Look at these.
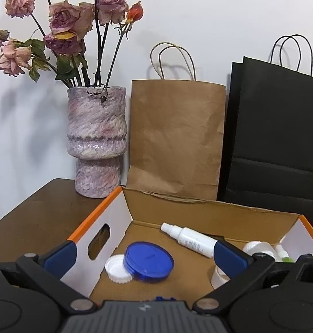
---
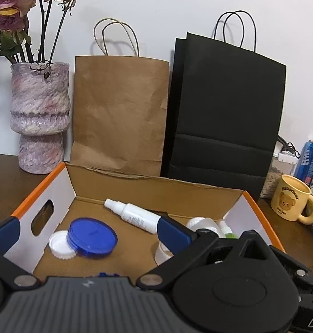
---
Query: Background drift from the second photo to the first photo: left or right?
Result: right
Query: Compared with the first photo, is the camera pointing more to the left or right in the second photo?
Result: right
